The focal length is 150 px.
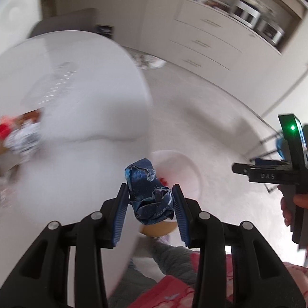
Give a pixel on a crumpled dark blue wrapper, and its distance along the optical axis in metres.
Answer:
[149,193], 0.111 metres

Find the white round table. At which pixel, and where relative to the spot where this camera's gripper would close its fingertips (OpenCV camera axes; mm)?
[80, 118], offset (-137, -106, 124)

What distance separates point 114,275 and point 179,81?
1.731 metres

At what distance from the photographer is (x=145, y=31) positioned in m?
1.321

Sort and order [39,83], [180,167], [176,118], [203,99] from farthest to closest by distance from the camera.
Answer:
[203,99] → [176,118] → [180,167] → [39,83]

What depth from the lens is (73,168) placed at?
214 mm

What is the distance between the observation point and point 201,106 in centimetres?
142.3

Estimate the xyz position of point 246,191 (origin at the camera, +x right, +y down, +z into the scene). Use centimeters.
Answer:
(86.9, 34.6, 114.4)

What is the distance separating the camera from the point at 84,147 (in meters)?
0.233

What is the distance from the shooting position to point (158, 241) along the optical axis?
2.647 ft

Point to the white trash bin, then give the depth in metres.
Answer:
(183,170), 0.599 metres

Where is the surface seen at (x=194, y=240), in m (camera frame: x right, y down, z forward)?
(0.021, 0.044, 0.063)

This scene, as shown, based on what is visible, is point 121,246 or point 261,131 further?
point 261,131

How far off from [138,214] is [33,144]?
23.1 centimetres

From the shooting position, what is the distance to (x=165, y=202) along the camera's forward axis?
104 millimetres

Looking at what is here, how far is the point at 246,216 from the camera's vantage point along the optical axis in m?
1.046

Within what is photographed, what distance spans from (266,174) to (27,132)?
0.385 m

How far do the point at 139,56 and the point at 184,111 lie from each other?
3.082 feet

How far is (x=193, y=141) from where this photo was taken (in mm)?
1215

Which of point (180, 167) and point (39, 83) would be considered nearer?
point (39, 83)
